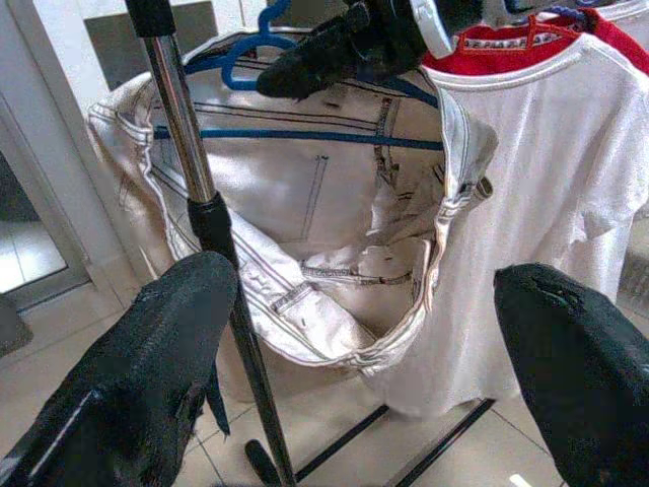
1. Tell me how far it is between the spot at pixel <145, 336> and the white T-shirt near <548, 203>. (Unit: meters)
0.542
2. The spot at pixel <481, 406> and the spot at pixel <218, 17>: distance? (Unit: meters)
0.980
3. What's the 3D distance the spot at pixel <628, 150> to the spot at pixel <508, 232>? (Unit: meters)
0.159
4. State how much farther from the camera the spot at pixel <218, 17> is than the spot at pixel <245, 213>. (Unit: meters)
0.402
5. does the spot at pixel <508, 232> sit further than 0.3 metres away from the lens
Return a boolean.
True
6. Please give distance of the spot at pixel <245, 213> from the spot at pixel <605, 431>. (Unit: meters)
0.362
